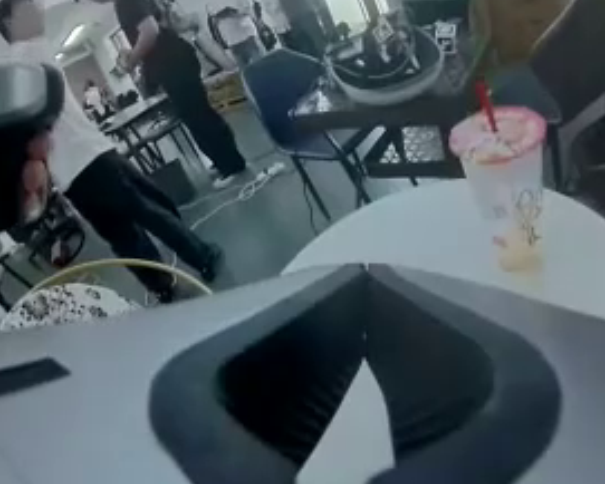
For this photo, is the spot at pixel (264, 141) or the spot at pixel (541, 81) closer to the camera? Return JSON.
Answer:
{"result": "spot at pixel (541, 81)"}
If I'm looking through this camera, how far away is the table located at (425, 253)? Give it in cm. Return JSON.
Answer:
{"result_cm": 45.1}
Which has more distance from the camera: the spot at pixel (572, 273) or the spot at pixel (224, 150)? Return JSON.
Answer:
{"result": "spot at pixel (224, 150)"}
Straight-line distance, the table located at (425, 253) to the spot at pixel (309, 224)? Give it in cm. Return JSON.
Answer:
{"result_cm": 134.6}
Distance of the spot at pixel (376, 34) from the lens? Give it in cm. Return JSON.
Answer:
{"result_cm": 81.7}
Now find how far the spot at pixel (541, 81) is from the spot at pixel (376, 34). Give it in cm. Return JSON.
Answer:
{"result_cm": 50.0}
